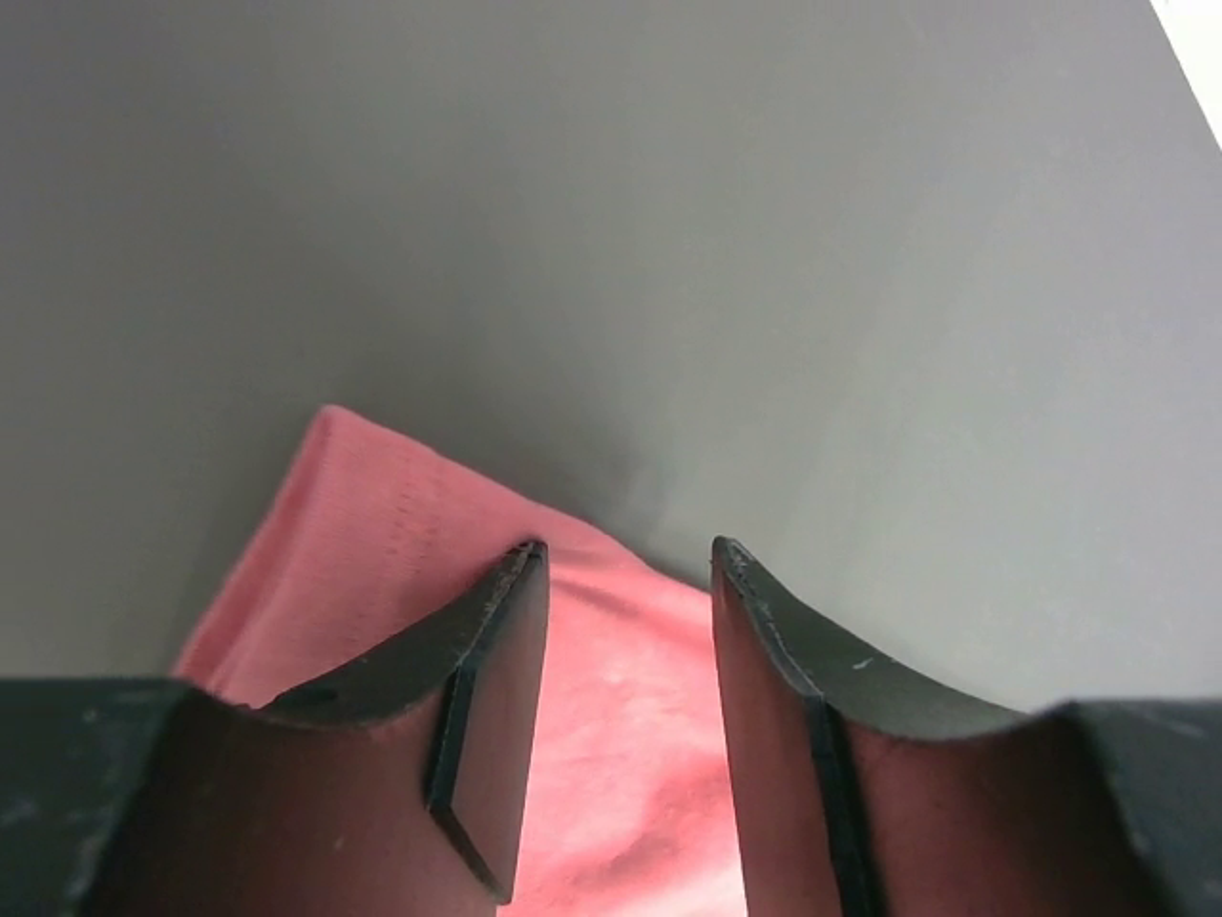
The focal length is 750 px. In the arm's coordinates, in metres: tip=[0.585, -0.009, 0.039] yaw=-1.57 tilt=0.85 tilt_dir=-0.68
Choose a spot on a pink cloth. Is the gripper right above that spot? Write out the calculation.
Pink cloth: at (379, 530)
Spot straight below the gripper: (600, 542)
Gap right in the picture ~ -0.045 m
Gap up in the picture ~ 0.012 m
Picture right, in the arm's axes = (cos(yaw), sin(yaw)) = (cos(-1.57), sin(-1.57)) = (0.001, -1.000)
Picture up, in the arm's axes = (-sin(yaw), cos(yaw)) = (1.000, 0.001)
Move = gap right * picture right + gap up * picture up = -0.045 * (0.001, -1.000) + 0.012 * (1.000, 0.001) = (0.012, 0.045) m
Goal = tip + move = (0.585, -0.009) + (0.012, 0.045) = (0.597, 0.036) m
Length of the move = sqrt(0.012**2 + 0.045**2) = 0.047 m
Lined up (within 0.02 m)? 0.047 >= 0.02, so no
